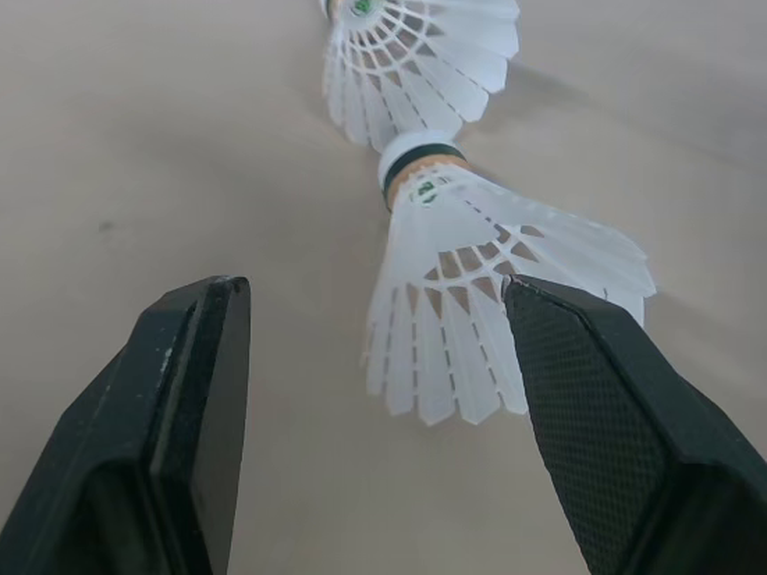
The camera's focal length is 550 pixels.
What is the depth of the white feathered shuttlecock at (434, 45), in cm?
19.8
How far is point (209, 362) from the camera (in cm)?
6.9
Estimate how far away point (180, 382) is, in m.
0.064
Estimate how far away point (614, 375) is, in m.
0.066
